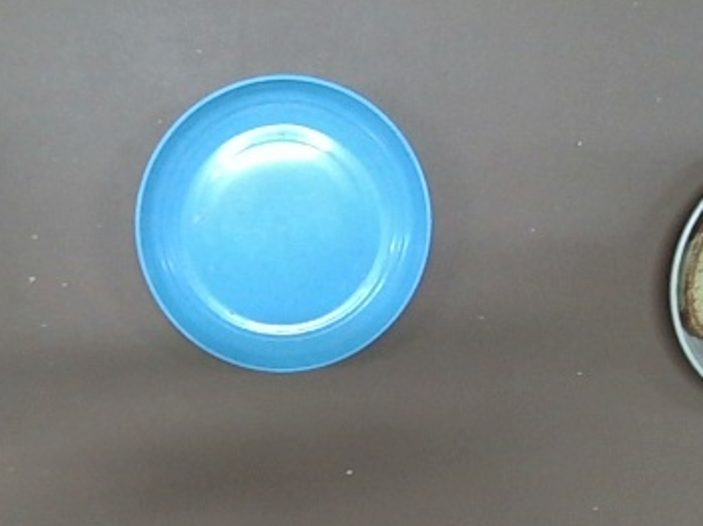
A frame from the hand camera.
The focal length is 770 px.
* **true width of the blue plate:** 19.9 cm.
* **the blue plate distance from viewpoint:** 53.5 cm.
